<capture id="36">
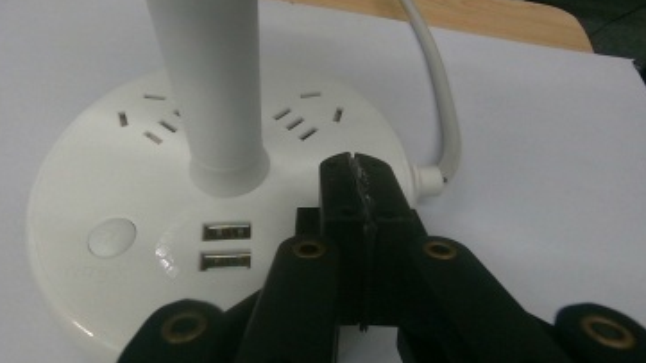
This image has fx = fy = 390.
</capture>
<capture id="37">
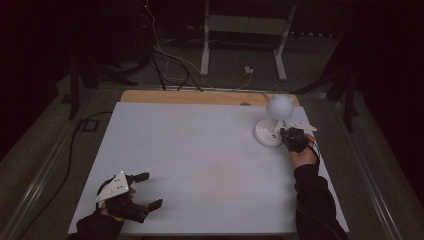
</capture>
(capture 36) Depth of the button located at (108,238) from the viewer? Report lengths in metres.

0.103 m

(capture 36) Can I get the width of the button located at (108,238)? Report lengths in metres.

0.012 m

